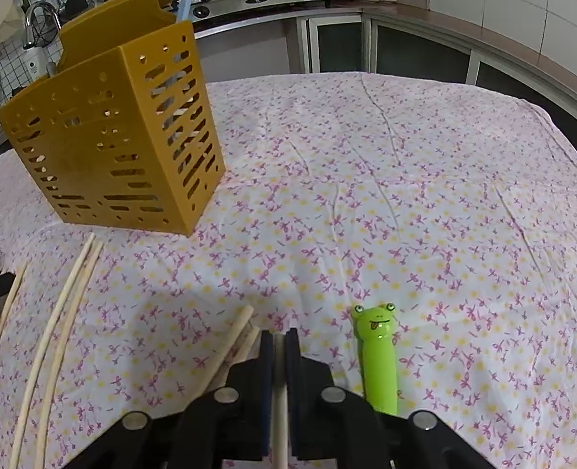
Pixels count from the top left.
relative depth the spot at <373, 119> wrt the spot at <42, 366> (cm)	14
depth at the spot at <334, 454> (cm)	6
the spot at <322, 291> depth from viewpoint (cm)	16
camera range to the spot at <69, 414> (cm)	12
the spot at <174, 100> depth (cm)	15
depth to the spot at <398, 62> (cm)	105
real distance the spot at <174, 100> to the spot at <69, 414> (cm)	20
